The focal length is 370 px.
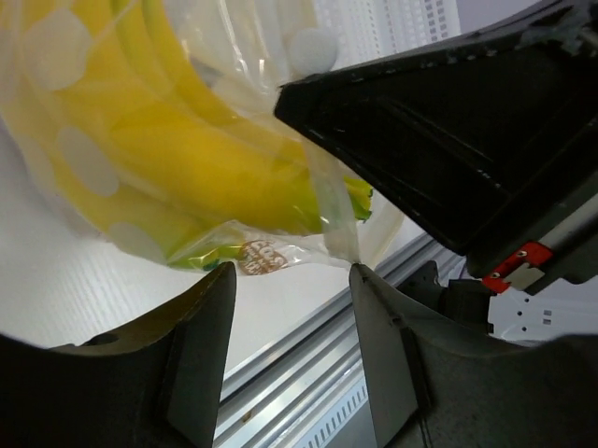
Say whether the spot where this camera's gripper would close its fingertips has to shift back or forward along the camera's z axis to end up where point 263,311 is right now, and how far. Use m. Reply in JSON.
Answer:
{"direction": "forward", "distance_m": 0.247}

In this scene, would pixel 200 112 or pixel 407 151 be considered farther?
pixel 200 112

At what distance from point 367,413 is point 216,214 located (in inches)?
18.92

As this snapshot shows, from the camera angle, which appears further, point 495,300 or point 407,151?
point 495,300

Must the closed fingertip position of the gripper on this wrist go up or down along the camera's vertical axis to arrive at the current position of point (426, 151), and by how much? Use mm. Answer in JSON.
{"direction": "up", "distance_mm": 43}

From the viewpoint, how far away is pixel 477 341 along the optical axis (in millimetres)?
77

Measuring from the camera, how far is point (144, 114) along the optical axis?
0.452 feet

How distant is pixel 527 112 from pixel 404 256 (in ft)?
1.662

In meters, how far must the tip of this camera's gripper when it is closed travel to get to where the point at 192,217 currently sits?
0.049

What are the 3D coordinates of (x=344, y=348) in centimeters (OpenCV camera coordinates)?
(5.9, 16.3, 48.7)

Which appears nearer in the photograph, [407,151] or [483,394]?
[483,394]

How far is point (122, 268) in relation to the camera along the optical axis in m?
0.298

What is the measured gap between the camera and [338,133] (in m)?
0.125

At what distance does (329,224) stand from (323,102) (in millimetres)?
50

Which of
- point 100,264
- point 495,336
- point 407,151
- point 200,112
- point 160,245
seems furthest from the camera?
point 495,336

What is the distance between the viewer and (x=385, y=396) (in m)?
0.095

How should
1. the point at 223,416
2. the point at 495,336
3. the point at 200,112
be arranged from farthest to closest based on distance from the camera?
the point at 495,336, the point at 223,416, the point at 200,112

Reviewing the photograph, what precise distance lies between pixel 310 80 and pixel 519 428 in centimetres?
10.9

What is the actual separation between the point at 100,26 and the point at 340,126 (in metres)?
0.099

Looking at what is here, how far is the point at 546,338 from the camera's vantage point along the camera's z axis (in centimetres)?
42.6

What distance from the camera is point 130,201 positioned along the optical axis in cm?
15.4

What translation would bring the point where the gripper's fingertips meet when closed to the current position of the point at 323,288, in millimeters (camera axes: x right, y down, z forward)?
(32, 59, 313)

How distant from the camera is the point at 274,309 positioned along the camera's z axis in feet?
1.334

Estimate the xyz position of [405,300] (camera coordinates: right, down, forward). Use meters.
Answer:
(0.031, 0.021, 0.106)

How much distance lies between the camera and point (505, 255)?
10.5 centimetres

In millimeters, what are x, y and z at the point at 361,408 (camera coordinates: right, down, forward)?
(86, 255, 510)

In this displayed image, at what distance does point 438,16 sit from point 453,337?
0.561 meters
